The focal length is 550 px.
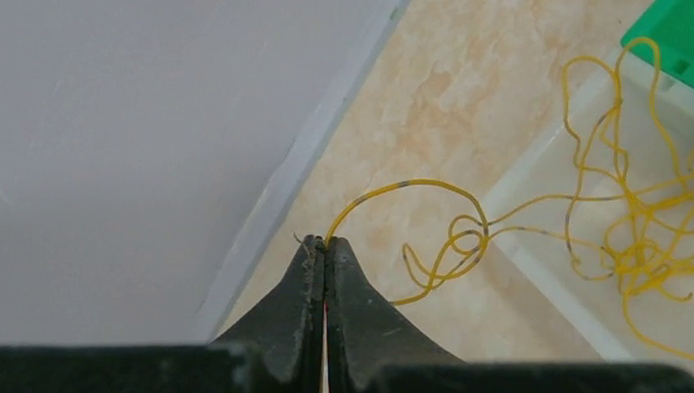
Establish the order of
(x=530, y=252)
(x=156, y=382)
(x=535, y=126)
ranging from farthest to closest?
(x=535, y=126), (x=530, y=252), (x=156, y=382)

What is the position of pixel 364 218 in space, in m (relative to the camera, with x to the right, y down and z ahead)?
(0.015, 0.019, 0.488)

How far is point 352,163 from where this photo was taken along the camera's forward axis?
512mm

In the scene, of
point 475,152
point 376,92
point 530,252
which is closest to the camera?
point 530,252

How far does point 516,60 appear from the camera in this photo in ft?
1.380

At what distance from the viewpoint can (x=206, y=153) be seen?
0.522 metres

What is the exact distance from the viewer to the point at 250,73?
0.504 metres

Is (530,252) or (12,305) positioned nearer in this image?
(530,252)

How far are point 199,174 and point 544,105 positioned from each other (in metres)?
0.316

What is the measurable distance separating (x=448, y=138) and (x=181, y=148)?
0.789 feet

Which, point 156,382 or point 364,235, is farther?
point 364,235

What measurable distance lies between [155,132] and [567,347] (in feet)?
1.201

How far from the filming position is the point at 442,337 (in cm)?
40.9

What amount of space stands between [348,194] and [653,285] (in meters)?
0.261

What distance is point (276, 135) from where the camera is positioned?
1.827ft

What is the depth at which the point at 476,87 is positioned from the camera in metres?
0.440

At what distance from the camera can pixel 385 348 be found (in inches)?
3.09

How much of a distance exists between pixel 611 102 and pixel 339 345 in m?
0.269

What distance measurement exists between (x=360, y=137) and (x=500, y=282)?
0.641 ft

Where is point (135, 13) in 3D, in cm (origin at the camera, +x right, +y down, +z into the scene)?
(-16.6, -14.3, 42.0)

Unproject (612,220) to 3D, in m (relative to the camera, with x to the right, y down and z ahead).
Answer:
(0.161, 0.014, 0.340)

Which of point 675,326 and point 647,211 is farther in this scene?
point 647,211

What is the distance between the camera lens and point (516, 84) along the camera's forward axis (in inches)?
16.38
